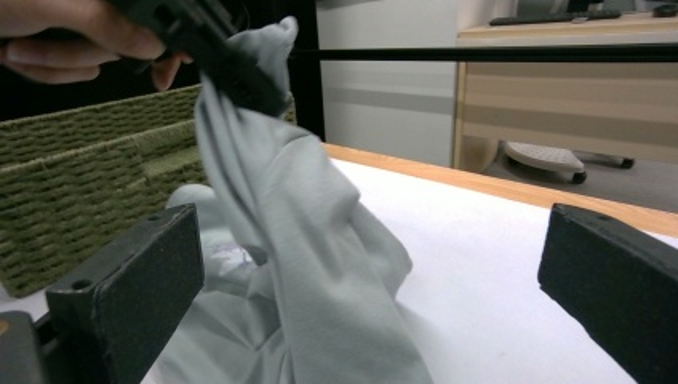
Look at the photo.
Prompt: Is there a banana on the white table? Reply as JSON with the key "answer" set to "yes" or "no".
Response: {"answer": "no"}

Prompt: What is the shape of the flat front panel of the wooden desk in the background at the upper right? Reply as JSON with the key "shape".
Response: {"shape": "rectangular"}

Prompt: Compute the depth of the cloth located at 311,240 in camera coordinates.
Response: about 18.3 cm

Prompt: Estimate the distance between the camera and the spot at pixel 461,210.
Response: about 40.2 cm

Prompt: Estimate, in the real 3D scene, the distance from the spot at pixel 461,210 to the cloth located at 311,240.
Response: about 26.9 cm

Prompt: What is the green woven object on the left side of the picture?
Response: A basket

